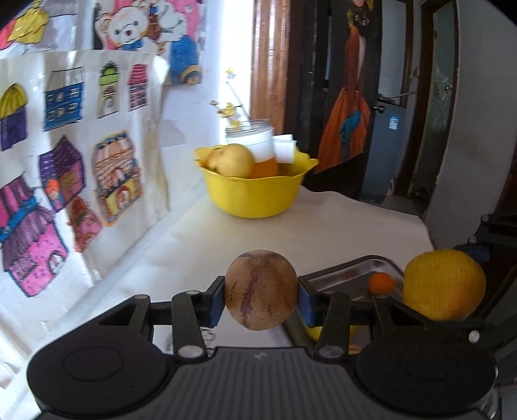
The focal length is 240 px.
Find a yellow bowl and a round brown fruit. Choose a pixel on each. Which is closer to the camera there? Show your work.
Yellow bowl: pixel (255, 193), depth ≈ 36.5 cm
Round brown fruit: pixel (261, 289), depth ≈ 12.7 cm
Comparison: 12.7 < 36.5
Answer: round brown fruit
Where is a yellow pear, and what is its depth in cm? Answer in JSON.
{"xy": [231, 160], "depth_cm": 32.5}
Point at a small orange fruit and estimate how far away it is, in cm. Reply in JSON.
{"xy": [381, 283], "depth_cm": 26.9}
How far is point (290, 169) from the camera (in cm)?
45.4
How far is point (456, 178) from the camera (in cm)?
102.0
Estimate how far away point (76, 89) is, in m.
0.157
